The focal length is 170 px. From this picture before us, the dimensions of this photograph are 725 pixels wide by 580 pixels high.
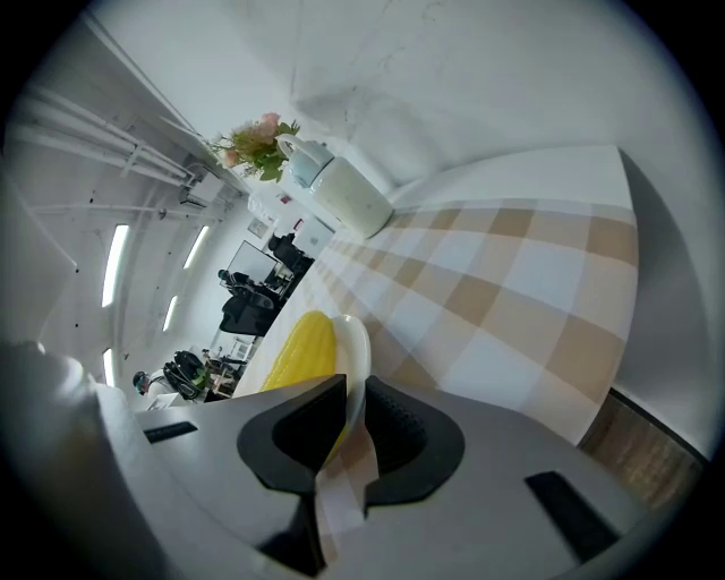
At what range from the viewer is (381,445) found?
7.9 cm

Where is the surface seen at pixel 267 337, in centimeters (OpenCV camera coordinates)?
(-30.2, 15.7, 51.7)

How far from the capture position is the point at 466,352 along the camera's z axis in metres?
0.086

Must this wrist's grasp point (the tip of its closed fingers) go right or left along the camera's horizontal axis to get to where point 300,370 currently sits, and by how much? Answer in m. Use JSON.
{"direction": "left", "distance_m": 0.037}

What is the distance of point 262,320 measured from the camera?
1458 millimetres

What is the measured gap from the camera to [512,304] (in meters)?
0.078

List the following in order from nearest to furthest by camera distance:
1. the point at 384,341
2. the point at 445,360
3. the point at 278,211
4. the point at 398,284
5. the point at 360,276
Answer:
the point at 445,360, the point at 384,341, the point at 398,284, the point at 360,276, the point at 278,211

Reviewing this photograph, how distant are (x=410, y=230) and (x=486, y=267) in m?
0.118

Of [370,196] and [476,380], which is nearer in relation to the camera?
[476,380]

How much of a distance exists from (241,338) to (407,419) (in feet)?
15.697

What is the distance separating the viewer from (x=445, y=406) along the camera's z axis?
0.213 feet

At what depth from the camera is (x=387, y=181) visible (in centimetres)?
34.4

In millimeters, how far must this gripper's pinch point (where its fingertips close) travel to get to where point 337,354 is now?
30

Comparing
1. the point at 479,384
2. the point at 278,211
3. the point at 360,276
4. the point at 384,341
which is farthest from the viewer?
the point at 278,211

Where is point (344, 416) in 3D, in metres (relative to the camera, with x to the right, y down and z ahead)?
(-0.009, 0.082, 0.096)

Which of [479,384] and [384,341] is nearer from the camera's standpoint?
[479,384]

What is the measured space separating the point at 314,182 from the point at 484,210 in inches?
8.92

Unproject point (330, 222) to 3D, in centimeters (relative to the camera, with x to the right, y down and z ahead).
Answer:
(-21.4, -50.2, 121.2)

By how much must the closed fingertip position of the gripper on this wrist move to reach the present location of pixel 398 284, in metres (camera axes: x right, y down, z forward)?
(0.046, -0.058, 0.060)

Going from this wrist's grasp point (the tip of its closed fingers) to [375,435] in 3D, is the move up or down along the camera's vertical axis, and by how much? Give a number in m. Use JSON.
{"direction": "down", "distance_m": 0.034}

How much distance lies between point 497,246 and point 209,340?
609.7 cm

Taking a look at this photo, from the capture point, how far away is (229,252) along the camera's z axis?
3.731m

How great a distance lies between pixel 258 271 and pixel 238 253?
59.1 cm

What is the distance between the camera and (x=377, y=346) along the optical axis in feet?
0.471

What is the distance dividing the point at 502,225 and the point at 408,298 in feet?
0.321

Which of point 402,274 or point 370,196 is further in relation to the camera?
point 370,196

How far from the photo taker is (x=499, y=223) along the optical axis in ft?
0.351
